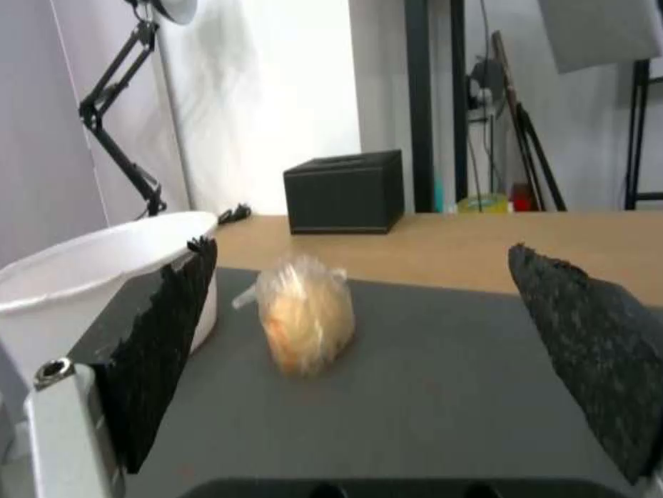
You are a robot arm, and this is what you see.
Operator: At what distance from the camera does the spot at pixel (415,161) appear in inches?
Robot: 31.6 inches
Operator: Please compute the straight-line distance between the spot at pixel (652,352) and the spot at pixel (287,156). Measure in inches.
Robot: 31.4 inches
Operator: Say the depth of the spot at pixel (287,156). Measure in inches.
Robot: 32.7 inches
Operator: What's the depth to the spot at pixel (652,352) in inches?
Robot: 2.8 inches
